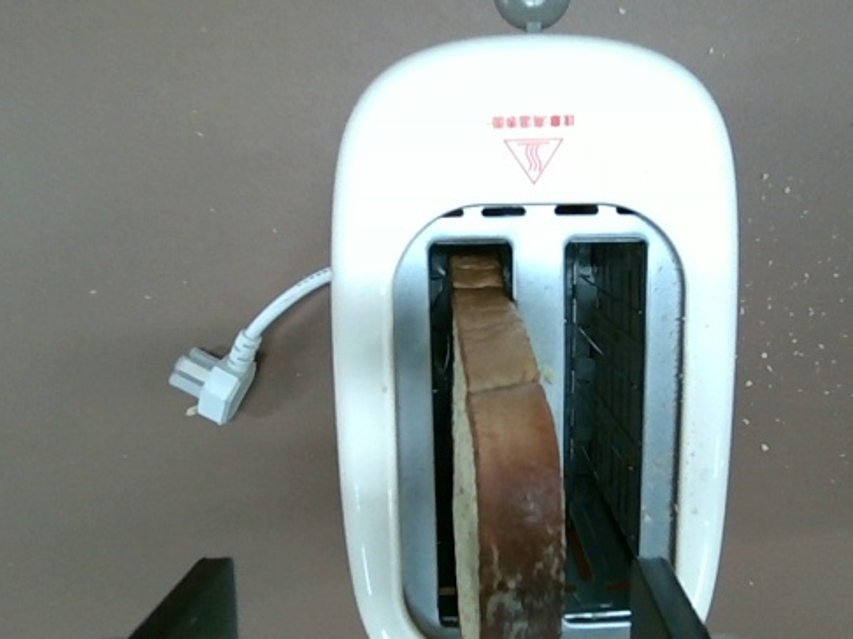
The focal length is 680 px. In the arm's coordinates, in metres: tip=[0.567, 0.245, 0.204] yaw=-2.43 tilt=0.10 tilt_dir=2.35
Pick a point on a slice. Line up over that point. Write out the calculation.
Slice: at (509, 511)
Spot straight below the gripper: (445, 475)
Error right in the image ~ 0.017 m
Error up in the image ~ 0.025 m, ignoring height (the point only appears below the landing spot because of the viewpoint)
Image right, in the arm's axes = (cos(yaw), sin(yaw)) = (cos(-2.43), sin(-2.43)) = (-0.757, -0.653)
Image up, in the arm's axes = (-sin(yaw), cos(yaw)) = (0.653, -0.757)
Move = error right * image right + error up * image up = 0.017 * (-0.757, -0.653) + 0.025 * (0.653, -0.757) = (0.003, -0.030) m
Goal = tip + move = (0.567, 0.245) + (0.003, -0.030) = (0.570, 0.215) m
Length of the move = sqrt(0.003**2 + (-0.030)**2) = 0.030 m
Lined up before the move (within 0.02 m)? 0.030 >= 0.02, so no
